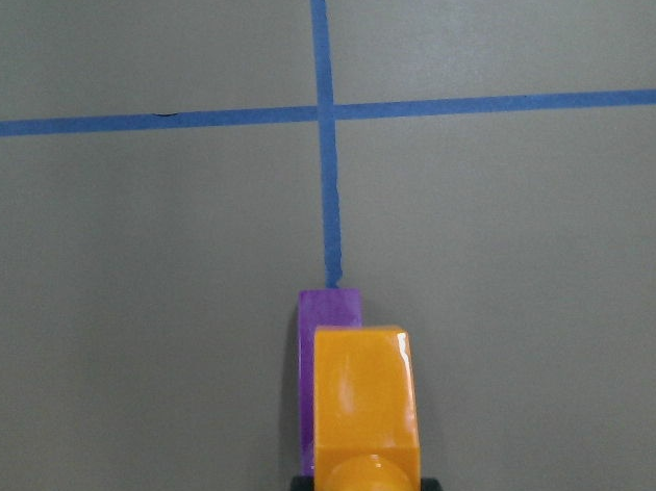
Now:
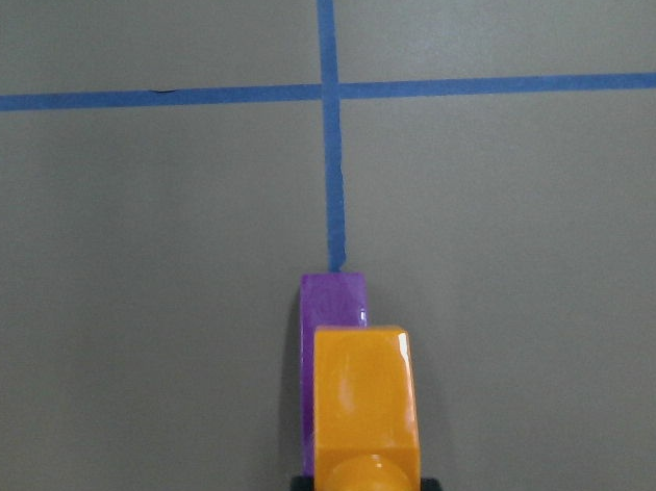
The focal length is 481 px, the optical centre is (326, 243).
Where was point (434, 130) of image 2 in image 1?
[426, 149]
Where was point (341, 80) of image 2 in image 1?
[336, 102]
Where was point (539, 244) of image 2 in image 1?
[529, 258]
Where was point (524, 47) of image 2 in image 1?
[512, 67]
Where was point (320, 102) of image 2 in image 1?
[316, 123]
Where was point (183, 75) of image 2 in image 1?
[185, 99]
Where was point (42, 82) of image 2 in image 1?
[49, 107]
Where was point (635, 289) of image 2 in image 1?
[622, 301]
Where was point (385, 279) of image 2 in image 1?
[380, 293]
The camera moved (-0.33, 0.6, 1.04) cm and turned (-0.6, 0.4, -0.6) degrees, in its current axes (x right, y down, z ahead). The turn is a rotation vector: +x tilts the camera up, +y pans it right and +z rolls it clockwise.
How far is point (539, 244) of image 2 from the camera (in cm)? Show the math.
Same point in image 1: (529, 258)
Lens distortion: small
Without the rotation = (529, 258) rotated by (0.6, -0.4, 0.6) degrees = (525, 255)
Parallax in x = 525 − 539 = -14 px
Pixels from centre = 525 − 326 = 199 px
Depth = (focal length × move right − pixels from centre × move ahead) ÷ parallax = (481 × (-0.33) − 199 × 1.04) ÷ (-14) = (-158.73 − 206.96) ÷ (-14) = -365.69 ÷ (-14) = 26.1 cm
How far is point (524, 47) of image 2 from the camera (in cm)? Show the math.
Same point in image 1: (512, 67)
Lens distortion: small
Without the rotation = (512, 67) rotated by (0.6, -0.4, 0.6) degrees = (511, 64)
Parallax in y = 64 − 47 = 17 px
Pixels from centre = 64 − 243 = -179 px
Depth = (focal length × move down − pixels from centre × move ahead) ÷ parallax = (481 × 0.6 − (-179) × 1.04) ÷ 17 = (288.6 − (-186.16)) ÷ 17 = 474.76 ÷ 17 = 27.9 cm
